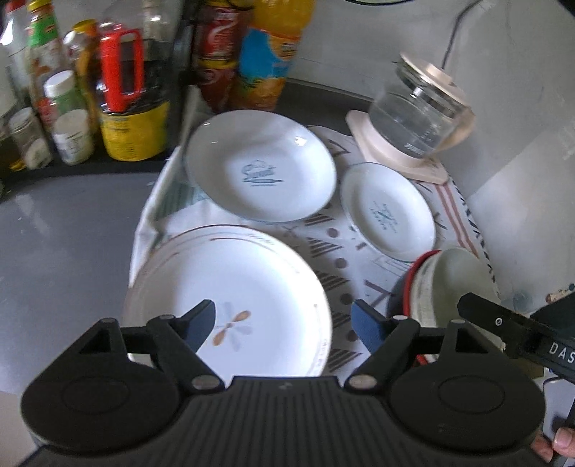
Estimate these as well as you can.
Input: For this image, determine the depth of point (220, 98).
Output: 15.1 in.
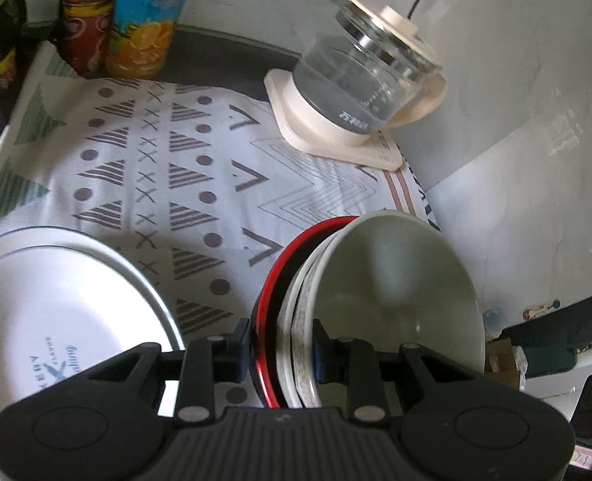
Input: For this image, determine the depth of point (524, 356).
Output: 47.3 in.
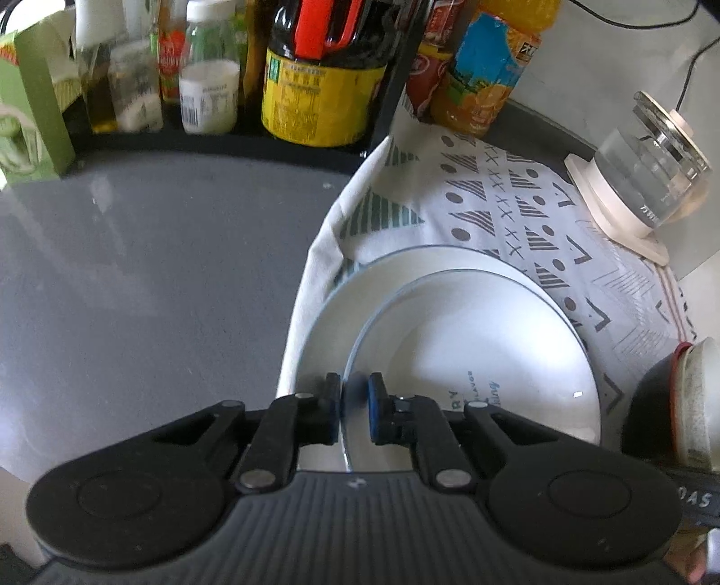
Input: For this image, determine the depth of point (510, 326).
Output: 7.7 in.
